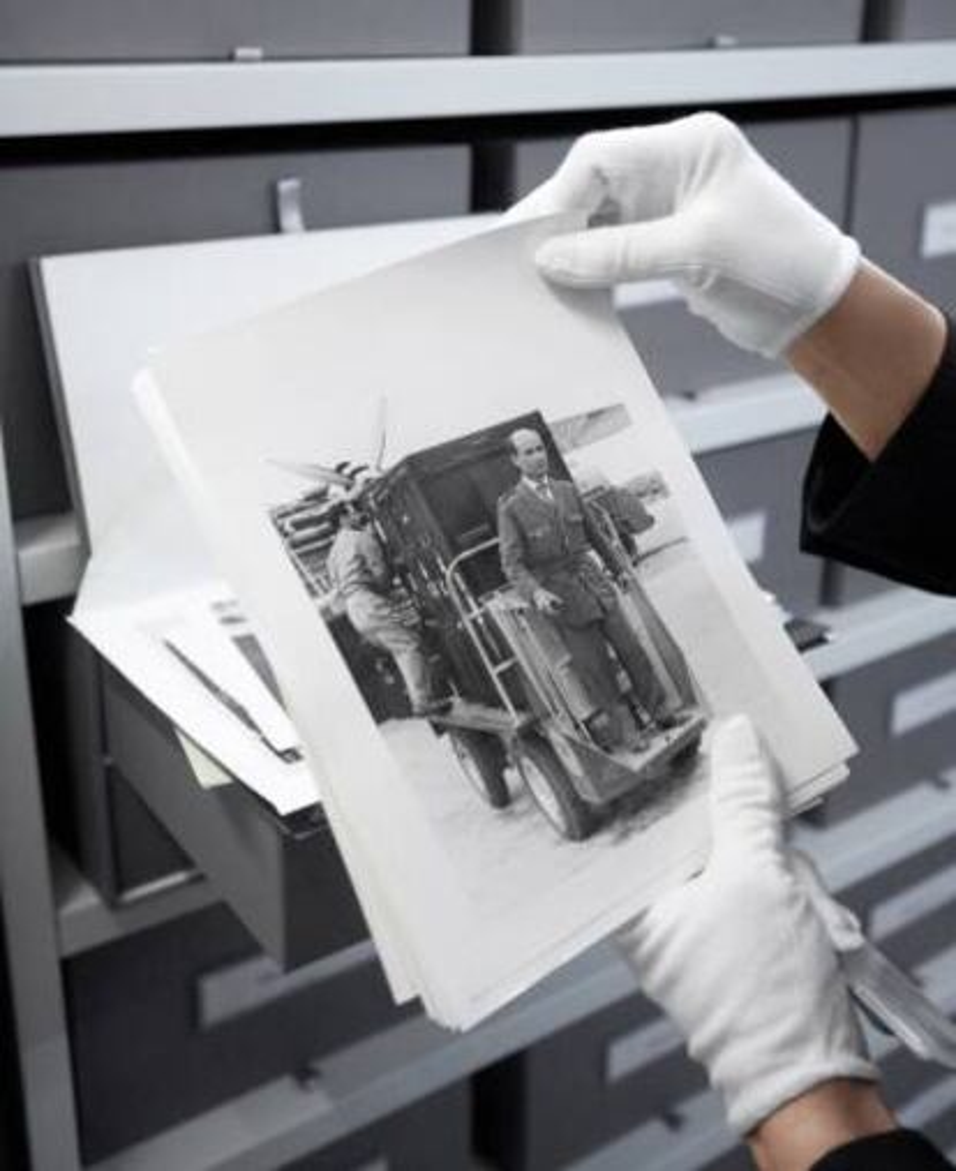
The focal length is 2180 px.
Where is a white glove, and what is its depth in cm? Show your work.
Pixel: (749, 952)
Endpoints: (717, 731), (772, 1109)
Apparent size = sqrt((772 - 717)^2 + (1109 - 731)^2) = 382 px
Physical size ≈ 15.9 cm
Depth = focal length * physical size / apparent size = 2180 * 15.9 / 382 = 90.7 cm
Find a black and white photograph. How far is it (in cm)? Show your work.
Pixel: (483, 603)
Endpoints: (345, 285), (622, 915)
Apparent size = sqrt((622 - 345)^2 + (915 - 285)^2) = 688 px
Physical size ≈ 28.2 cm
Depth = focal length * physical size / apparent size = 2180 * 28.2 / 688 = 89.4 cm
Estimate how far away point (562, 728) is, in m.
0.905
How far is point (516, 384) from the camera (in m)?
0.924
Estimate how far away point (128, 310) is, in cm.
101.1
